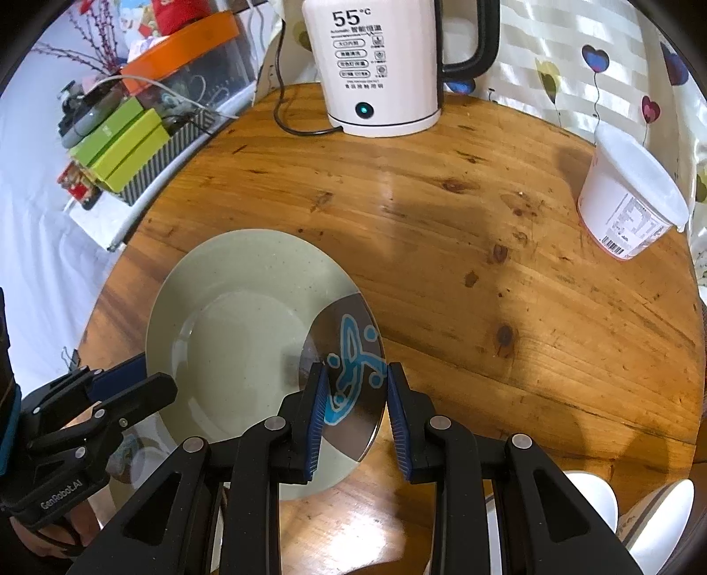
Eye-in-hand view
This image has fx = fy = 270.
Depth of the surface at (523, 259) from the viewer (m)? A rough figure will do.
0.18

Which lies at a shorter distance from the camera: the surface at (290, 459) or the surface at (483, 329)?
surface at (290, 459)

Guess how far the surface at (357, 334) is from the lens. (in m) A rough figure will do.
0.12

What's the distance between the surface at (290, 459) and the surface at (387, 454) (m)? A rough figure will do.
0.10

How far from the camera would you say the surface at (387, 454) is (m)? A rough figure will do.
0.15

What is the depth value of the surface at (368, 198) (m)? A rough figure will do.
0.23

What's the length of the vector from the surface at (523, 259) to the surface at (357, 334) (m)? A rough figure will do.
0.15

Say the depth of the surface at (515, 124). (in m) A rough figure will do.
0.26

